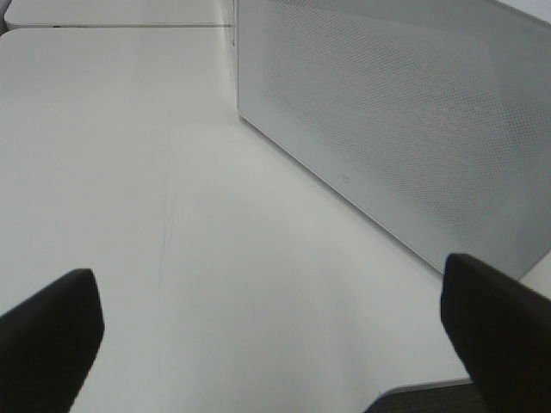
depth from camera for the surface at (396, 290)
A: 19 cm
B: 39 cm
C: 4 cm
D: 9 cm
-> B
Depth of the surface at (397, 175) from the viewer?
A: 71 cm
B: 20 cm
C: 11 cm
D: 38 cm
-> D
Does the surface at (219, 355) fall at a range of less than 84 cm from the camera?
A: Yes
B: No
-> A
In this image, is the surface at (125, 331) over 62 cm away from the camera?
A: No
B: Yes
-> A
Which is the far one, the surface at (449, 27) or the surface at (69, 139)?
A: the surface at (69, 139)
B: the surface at (449, 27)
-> A
From the camera, how far is the surface at (275, 193)?
A: 46 cm
B: 68 cm
C: 31 cm
-> A
